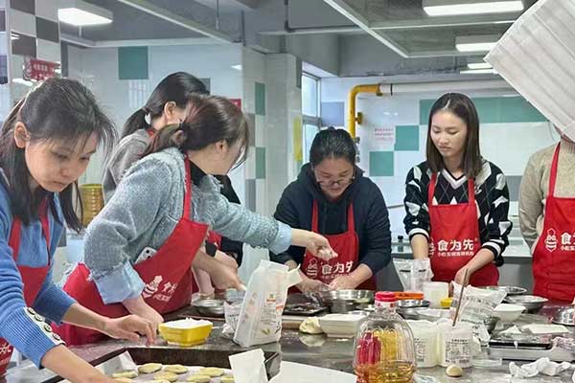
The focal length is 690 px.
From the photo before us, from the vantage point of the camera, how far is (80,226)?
5.92 feet

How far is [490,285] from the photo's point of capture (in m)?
2.64

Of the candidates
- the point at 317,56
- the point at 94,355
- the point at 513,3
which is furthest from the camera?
the point at 317,56

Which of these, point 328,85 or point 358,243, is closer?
point 358,243

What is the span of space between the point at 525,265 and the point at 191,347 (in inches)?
84.6

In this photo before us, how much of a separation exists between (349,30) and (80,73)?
72.0 inches

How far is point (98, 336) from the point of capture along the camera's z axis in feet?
6.23

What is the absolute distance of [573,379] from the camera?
4.58ft

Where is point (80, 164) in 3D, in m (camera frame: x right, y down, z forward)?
(-0.44, -0.06, 1.47)

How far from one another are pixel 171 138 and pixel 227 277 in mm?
528

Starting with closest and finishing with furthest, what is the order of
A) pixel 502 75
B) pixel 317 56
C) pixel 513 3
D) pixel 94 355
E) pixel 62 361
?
1. pixel 502 75
2. pixel 62 361
3. pixel 94 355
4. pixel 513 3
5. pixel 317 56

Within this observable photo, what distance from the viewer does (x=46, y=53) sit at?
2.80m

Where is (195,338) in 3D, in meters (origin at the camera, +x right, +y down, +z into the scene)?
(-0.24, 0.38, 1.81)

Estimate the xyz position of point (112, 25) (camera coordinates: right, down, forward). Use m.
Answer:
(-1.16, -1.10, 4.58)

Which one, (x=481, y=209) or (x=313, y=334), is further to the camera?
(x=481, y=209)

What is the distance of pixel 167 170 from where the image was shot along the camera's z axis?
198 cm

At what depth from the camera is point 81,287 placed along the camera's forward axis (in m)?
1.95

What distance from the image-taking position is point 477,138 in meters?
2.67

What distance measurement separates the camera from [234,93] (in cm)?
462

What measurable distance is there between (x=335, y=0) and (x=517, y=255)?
1.83 m

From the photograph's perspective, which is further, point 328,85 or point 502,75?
point 328,85

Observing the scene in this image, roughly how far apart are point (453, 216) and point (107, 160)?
4.28 feet

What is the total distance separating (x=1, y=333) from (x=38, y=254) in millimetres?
311
